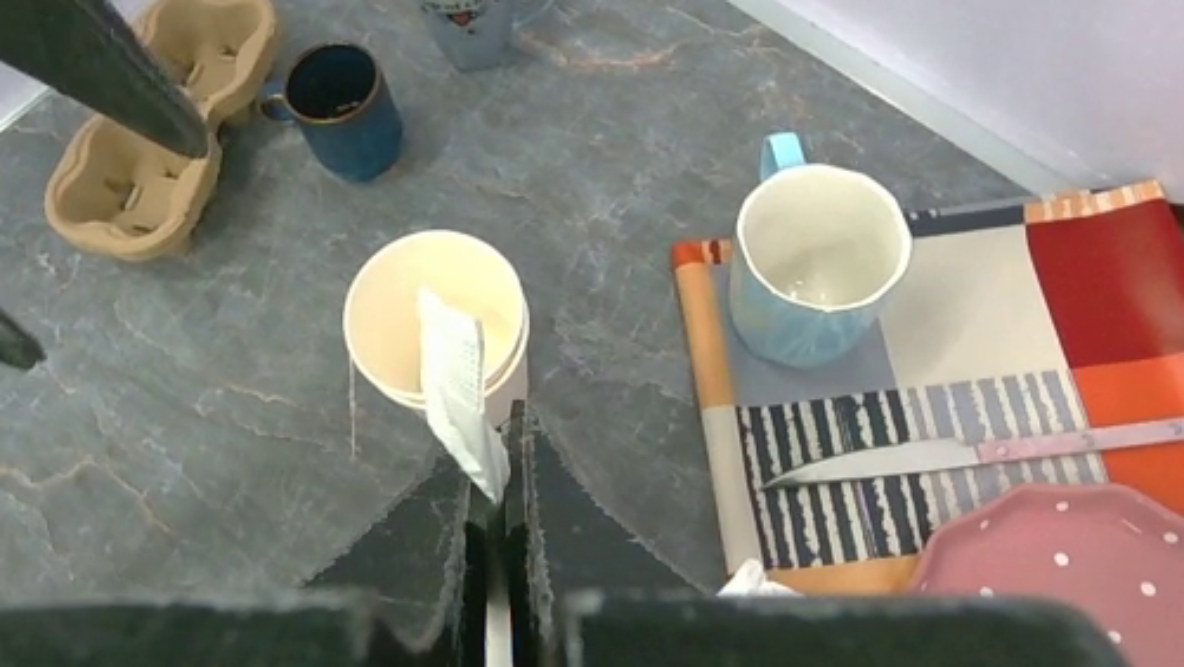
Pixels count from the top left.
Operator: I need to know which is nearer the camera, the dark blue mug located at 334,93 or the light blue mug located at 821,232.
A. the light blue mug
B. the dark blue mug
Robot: A.
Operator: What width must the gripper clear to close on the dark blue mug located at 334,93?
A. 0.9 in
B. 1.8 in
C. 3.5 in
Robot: C.
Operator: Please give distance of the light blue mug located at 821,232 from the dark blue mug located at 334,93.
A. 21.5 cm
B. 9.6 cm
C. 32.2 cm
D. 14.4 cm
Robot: C.
